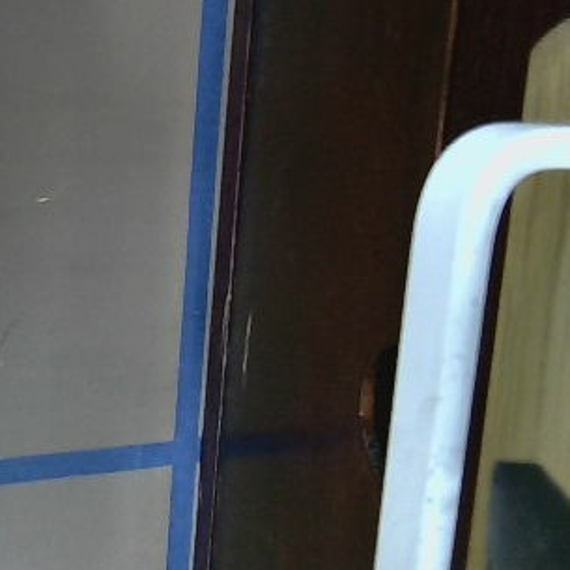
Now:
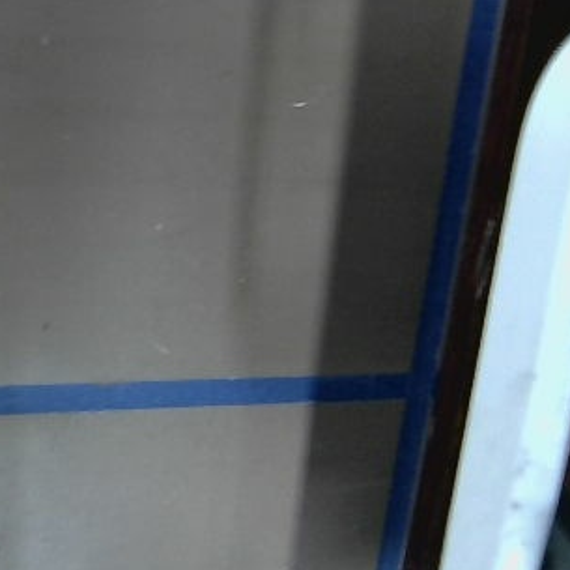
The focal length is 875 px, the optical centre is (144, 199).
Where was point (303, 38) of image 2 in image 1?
[40, 139]
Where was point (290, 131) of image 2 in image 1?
[36, 224]
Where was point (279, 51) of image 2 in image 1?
[18, 152]
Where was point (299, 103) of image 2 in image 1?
[43, 198]
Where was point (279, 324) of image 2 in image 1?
[43, 403]
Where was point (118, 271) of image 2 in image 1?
out of view
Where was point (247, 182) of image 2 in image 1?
out of view
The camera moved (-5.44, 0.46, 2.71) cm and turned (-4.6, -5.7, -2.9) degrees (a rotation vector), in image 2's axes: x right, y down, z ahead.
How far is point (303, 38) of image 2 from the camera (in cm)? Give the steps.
Same point in image 1: (40, 139)
Lens distortion: small
Without the rotation = (40, 139) rotated by (4.6, 5.7, 2.9) degrees = (132, 65)
Parallax in x = 132 − 303 = -171 px
Pixels from centre = 132 − 144 = -12 px
Depth = (focal length × move right − pixels from centre × move ahead) / parallax = (875 × (-5.44) − (-12) × 2.71) / (-171) = (-4760 − (-32.52)) / (-171) = -4727.48 / (-171) = 27.6 cm
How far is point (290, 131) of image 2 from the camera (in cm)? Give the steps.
Same point in image 1: (36, 224)
Lens distortion: small
Without the rotation = (36, 224) rotated by (4.6, 5.7, 2.9) degrees = (124, 150)
Parallax in x = 124 − 290 = -166 px
Pixels from centre = 124 − 144 = -20 px
Depth = (focal length × move right − pixels from centre × move ahead) / parallax = (875 × (-5.44) − (-20) × 2.71) / (-166) = (-4760 − (-54.2)) / (-166) = -4705.8 / (-166) = 28.3 cm
